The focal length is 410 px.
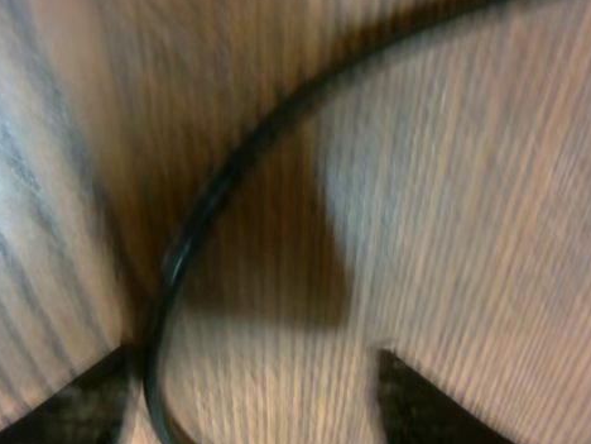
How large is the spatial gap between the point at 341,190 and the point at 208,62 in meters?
0.037

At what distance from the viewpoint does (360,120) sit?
7.9 cm

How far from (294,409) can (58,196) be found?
3.43 inches

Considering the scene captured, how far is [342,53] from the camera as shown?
7.2cm

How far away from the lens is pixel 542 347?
14.1 centimetres

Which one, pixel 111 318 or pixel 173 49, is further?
pixel 111 318

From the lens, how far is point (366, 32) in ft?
0.235

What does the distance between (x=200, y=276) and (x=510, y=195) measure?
0.245ft

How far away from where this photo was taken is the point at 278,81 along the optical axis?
0.071 metres

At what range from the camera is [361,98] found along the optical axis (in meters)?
0.077

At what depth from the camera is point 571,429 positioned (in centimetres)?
18.1

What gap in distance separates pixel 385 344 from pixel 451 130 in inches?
2.36

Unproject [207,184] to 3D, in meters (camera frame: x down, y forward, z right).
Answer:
(-0.007, 0.076, -0.017)

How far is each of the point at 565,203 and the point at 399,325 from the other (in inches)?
2.02

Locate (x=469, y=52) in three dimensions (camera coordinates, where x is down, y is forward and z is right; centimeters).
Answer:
(-3.2, 8.0, 3.2)

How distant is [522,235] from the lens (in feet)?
0.362

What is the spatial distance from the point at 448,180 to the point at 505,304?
51 mm

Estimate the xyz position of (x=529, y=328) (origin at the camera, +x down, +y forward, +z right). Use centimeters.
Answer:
(3.3, 13.3, 7.1)

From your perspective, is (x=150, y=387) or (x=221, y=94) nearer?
(x=221, y=94)

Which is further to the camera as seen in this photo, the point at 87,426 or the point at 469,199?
the point at 469,199

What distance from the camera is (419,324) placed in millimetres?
116
